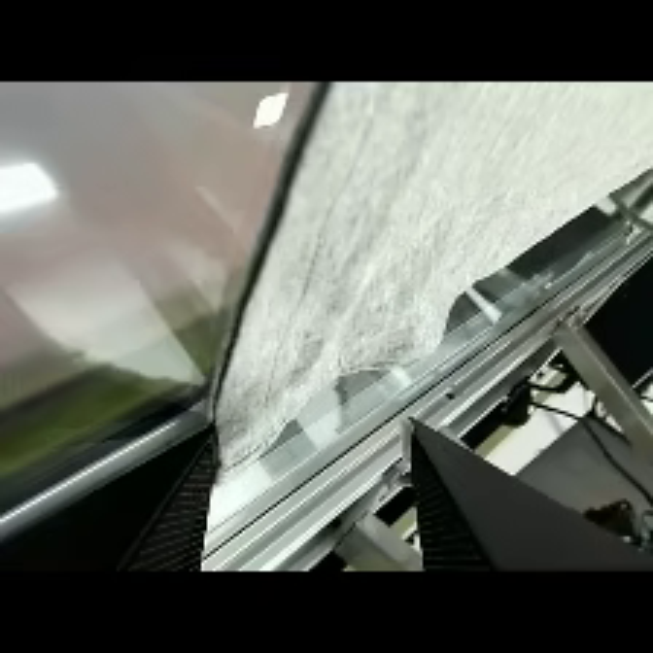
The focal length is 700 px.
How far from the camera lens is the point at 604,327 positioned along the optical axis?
656 millimetres

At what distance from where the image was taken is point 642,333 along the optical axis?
2.110 feet

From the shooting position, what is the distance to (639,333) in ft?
2.113
